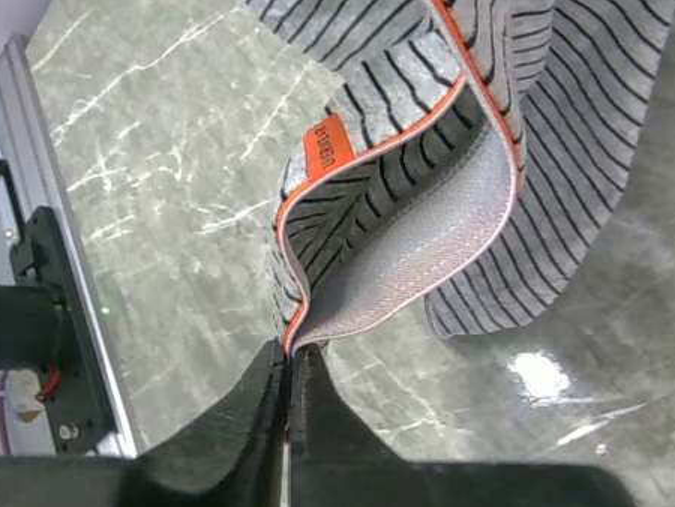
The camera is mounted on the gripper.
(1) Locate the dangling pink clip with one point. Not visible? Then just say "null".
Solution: null
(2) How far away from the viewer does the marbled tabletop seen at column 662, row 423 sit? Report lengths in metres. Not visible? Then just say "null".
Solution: around 0.203 metres
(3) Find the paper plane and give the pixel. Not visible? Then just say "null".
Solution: null
